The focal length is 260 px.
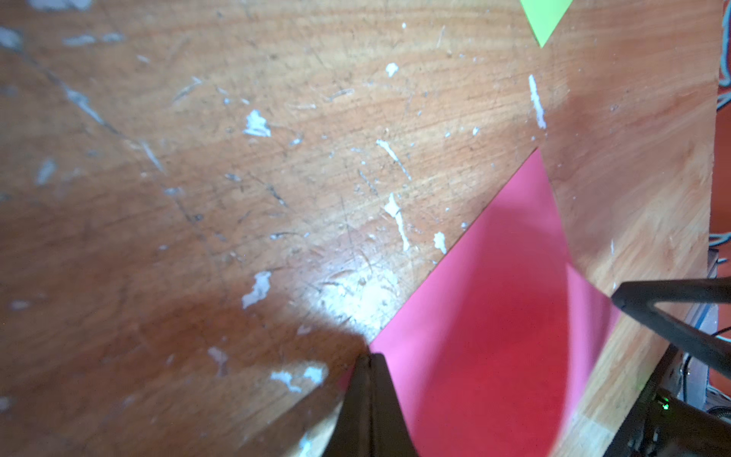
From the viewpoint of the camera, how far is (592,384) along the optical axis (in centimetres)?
20.1

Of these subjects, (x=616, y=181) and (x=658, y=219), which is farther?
(x=658, y=219)

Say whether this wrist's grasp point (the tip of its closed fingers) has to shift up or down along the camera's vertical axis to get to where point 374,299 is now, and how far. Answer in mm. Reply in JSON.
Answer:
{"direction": "up", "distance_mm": 24}

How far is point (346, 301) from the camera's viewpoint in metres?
0.090

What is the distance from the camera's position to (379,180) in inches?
3.63

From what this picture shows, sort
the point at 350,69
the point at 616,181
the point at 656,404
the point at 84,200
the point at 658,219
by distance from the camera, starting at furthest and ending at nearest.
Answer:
the point at 656,404 > the point at 658,219 > the point at 616,181 > the point at 350,69 > the point at 84,200

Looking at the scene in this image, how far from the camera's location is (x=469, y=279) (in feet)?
0.391

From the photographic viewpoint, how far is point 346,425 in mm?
64

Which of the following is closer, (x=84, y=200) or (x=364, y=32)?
(x=84, y=200)

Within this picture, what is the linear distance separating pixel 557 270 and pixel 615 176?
9.1 centimetres

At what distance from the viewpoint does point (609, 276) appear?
0.197 m

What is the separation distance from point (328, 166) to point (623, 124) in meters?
0.228

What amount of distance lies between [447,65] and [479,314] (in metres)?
0.106

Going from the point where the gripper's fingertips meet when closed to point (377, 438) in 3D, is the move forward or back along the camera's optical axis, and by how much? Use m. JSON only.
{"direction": "back", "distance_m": 0.034}

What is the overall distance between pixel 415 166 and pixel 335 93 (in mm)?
38

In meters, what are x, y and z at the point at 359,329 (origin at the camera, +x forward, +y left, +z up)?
(0.094, 0.003, -0.037)

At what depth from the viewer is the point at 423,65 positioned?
97 mm

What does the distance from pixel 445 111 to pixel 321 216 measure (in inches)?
2.57

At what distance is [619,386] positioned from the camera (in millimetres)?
230

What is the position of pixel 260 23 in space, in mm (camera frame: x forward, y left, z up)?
(70, 29, 51)

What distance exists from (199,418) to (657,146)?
0.354m

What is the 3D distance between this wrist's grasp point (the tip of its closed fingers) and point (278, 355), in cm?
3.4

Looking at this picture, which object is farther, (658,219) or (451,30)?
(658,219)

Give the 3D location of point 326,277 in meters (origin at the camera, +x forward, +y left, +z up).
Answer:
(0.086, 0.014, -0.017)

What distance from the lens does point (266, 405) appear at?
0.080 m

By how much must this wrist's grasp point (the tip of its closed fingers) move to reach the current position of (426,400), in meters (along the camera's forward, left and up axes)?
(0.016, -0.026, -0.022)

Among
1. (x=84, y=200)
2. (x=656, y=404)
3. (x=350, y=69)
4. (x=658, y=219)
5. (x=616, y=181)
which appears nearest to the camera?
(x=84, y=200)
